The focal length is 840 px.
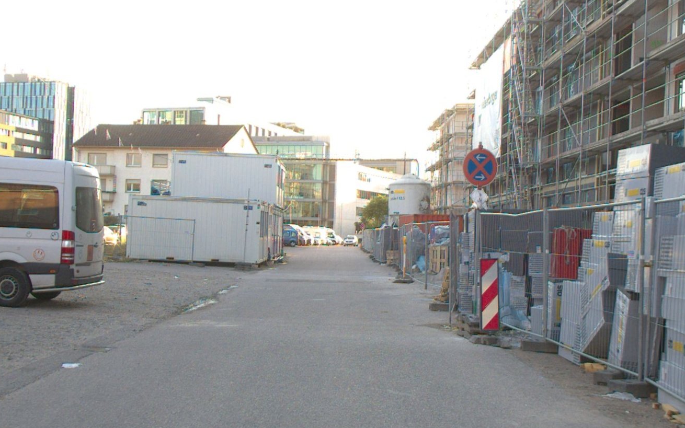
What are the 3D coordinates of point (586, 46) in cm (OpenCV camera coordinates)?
(944, -617, 3271)

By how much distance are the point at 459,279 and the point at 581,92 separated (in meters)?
16.1

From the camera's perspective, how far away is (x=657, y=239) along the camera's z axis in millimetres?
8789

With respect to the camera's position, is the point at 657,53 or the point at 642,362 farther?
the point at 657,53

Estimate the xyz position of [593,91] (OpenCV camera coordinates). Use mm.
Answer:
(9131, -4238, 30736)

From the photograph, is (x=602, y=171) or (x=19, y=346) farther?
(x=602, y=171)

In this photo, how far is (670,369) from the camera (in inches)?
323

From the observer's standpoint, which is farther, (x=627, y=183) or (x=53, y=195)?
(x=53, y=195)

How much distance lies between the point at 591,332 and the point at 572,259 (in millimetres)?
5117

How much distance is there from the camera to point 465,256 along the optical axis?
57.6ft

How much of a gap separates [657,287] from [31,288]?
37.3 ft

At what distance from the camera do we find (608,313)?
9.89m

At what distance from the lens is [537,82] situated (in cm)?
4041

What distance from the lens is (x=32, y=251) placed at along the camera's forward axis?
15270mm

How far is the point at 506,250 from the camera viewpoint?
53.6 feet

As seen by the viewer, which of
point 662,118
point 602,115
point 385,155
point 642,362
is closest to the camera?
point 642,362

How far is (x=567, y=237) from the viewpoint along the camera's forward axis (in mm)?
15458

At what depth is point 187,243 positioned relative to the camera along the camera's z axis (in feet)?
127

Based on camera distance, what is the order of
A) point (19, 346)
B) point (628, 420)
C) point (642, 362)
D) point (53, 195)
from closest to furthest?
point (628, 420), point (642, 362), point (19, 346), point (53, 195)

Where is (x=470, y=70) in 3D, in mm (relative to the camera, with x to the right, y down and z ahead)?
(8996, -9622, 59499)

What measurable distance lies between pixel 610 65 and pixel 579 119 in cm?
281

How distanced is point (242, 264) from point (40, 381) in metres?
28.7

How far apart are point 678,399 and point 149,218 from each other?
3310 cm
